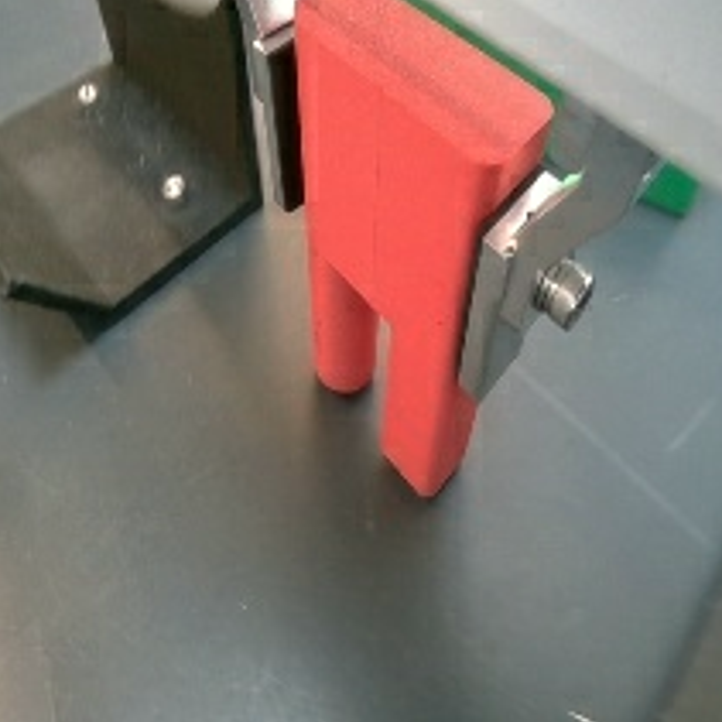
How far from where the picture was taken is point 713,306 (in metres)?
0.225

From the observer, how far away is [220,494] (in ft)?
0.593

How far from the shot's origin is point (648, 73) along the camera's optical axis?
0.217 ft

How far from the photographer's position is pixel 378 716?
15.0 centimetres

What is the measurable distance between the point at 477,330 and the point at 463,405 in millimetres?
38

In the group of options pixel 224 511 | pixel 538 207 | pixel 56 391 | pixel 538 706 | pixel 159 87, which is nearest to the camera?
pixel 538 207

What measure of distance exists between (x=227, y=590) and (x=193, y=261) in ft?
0.365

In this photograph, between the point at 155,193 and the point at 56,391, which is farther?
the point at 155,193

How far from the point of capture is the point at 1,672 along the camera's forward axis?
0.153m

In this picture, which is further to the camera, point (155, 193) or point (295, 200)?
point (155, 193)

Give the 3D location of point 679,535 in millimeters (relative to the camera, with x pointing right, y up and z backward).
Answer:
(107, -44, -177)

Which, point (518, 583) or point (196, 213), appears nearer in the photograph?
point (518, 583)

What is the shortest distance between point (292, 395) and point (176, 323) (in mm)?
55

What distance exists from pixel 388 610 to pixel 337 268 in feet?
0.262

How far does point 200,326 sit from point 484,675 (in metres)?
0.141

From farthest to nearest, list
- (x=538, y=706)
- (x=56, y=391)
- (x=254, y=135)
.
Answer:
(x=254, y=135) → (x=56, y=391) → (x=538, y=706)

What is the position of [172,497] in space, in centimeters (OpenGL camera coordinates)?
(-6.4, -3.5, -18.0)

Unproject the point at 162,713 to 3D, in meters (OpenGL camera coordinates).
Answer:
(-0.056, -0.075, -0.149)

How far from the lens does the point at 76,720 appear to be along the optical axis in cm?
14.8

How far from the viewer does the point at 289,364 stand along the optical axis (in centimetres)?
20.6

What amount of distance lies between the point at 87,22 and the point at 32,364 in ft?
0.640

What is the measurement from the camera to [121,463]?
0.185 m

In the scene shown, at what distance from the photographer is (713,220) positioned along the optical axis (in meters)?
0.250
